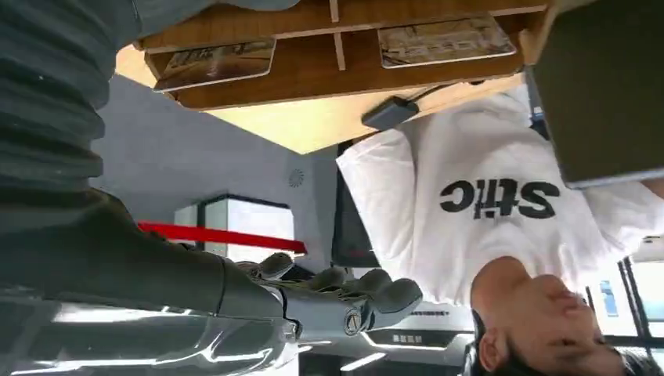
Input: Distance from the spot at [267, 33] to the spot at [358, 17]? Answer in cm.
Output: around 4 centimetres
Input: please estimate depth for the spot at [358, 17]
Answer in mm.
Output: around 158 millimetres
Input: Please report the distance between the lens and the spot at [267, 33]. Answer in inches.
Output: around 6 inches
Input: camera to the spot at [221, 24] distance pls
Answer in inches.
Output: around 6 inches
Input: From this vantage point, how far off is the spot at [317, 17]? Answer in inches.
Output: around 6 inches
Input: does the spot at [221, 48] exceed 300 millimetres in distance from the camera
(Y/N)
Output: N
